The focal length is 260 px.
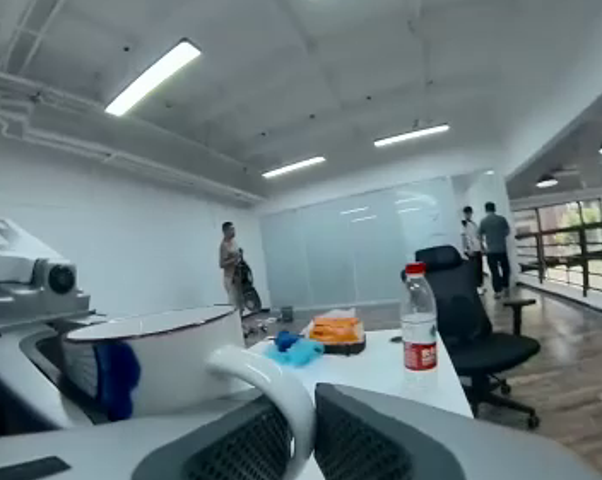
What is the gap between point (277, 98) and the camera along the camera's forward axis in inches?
159.83

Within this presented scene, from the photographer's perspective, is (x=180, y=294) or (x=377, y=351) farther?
(x=180, y=294)

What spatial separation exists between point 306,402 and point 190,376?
46 mm

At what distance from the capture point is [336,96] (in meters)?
4.20

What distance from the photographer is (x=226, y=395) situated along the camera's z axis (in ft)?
0.30

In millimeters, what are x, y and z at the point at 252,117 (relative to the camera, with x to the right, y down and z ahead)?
(-883, -2242, 4457)

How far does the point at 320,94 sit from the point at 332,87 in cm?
24.5

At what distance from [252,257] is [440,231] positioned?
4.19 metres

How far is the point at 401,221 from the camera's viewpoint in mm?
5032

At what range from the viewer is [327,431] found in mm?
85

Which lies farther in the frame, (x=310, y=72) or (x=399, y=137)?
(x=399, y=137)

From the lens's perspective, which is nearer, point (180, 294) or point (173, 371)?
point (173, 371)

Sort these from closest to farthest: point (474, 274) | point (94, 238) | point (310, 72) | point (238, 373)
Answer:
1. point (238, 373)
2. point (474, 274)
3. point (94, 238)
4. point (310, 72)

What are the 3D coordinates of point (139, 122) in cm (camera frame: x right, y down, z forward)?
(-221.0, -164.6, 309.3)

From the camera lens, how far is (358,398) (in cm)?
8.6

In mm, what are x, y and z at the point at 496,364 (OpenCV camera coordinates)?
(893, 557, 926)

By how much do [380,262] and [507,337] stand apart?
3.96 metres

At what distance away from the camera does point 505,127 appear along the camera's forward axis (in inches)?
146.10

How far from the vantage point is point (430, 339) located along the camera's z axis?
1.323 ft

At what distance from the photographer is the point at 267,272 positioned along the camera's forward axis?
609.7cm

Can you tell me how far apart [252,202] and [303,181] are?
1.43 m

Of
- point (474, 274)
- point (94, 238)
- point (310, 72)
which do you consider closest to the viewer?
point (474, 274)

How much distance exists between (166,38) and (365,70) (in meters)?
2.80
